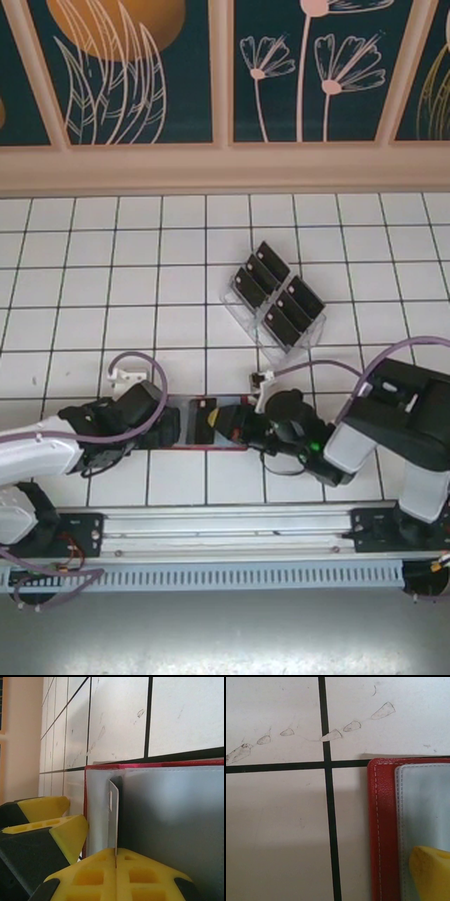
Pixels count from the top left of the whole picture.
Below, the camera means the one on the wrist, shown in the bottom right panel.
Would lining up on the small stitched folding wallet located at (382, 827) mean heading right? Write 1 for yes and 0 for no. 1
